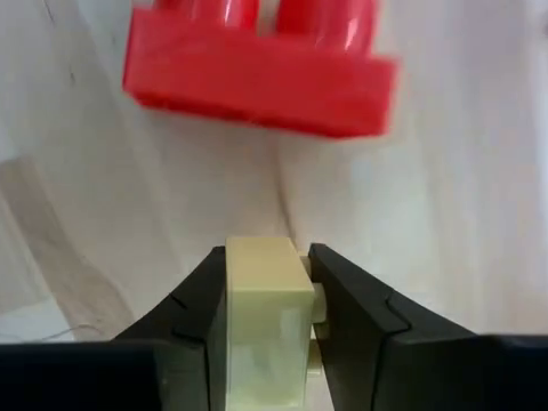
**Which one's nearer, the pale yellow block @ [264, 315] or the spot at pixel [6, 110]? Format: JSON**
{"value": "pale yellow block @ [264, 315]"}

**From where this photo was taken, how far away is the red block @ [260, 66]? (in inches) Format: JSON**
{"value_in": 3.2}

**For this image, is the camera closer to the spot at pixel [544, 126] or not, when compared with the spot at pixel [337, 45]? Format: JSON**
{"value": false}

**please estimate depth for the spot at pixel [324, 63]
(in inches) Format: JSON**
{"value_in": 3.3}

